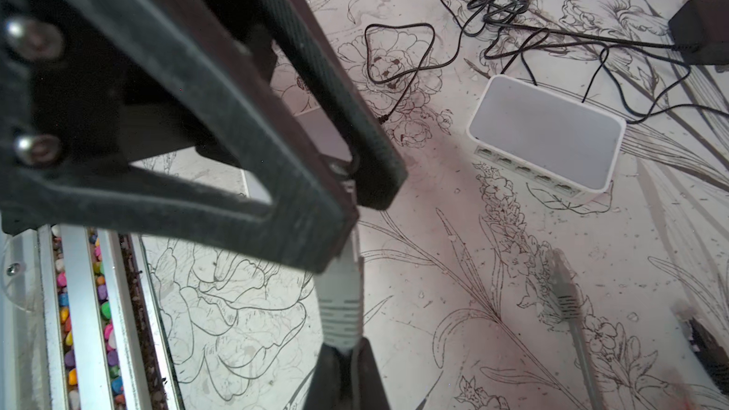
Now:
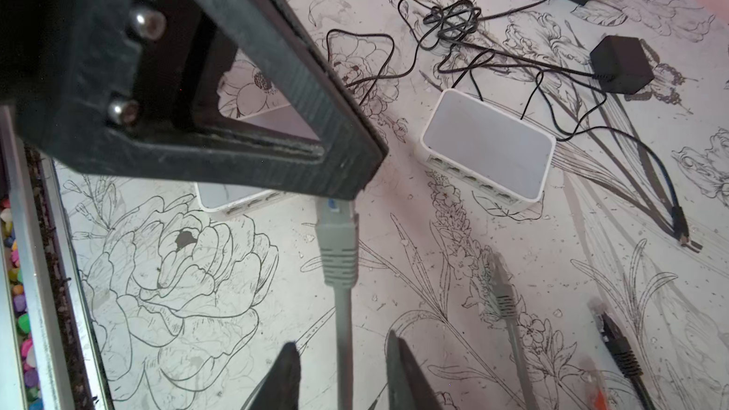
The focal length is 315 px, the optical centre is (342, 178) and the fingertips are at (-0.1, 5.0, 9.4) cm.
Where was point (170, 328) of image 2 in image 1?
[226, 318]
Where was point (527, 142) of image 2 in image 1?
[590, 127]
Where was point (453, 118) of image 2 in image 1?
[502, 106]
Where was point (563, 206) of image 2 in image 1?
[637, 197]
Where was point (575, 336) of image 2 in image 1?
[656, 343]
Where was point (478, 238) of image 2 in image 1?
[534, 234]
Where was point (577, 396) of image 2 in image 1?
out of view
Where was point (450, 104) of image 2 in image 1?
[499, 92]
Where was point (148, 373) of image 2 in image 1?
[207, 359]
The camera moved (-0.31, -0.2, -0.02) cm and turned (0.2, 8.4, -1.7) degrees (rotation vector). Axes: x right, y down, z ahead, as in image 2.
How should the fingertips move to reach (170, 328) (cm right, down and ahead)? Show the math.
Same point in image 1: (226, 318)
Lens distortion: small
With the camera's turn undone = (226, 318) rotated by (-0.2, -8.4, 1.7) degrees = (165, 325)
Shift in x = 165 − 170 = -5 px, too small to triangulate
Estimated depth ≈ 21.6 cm
Right of the camera ≈ -11.8 cm
Down from the camera ≈ 9.6 cm
Offset = (right, down, depth) − fingertips = (-11.8, 9.6, 21.6) − (-0.1, 5.0, 9.4) = (-11.7, 4.6, 12.2) cm
If I closed now, would that point be between the fingertips? no
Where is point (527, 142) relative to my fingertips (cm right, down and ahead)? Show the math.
Same point in image 1: (590, 127)
Lens distortion: small
With the camera's turn undone = (590, 127) rotated by (-0.2, -8.4, 1.7) degrees = (524, 139)
Shift in x = 524 − 527 = -3 px, too small to triangulate
Estimated depth ≈ 26.6 cm
Right of the camera = (x − centre x) × depth / focal length = (527 − 342) × 26.6 / 315 = 15.6 cm
Down from the camera = (y − centre y) × depth / focal length = (142 − 178) × 26.6 / 315 = -3.0 cm
Offset = (right, down, depth) − fingertips = (15.6, -3.0, 26.6) − (-0.1, 5.0, 9.4) = (15.7, -8.0, 17.2) cm
If I closed now, would that point be between the fingertips? no
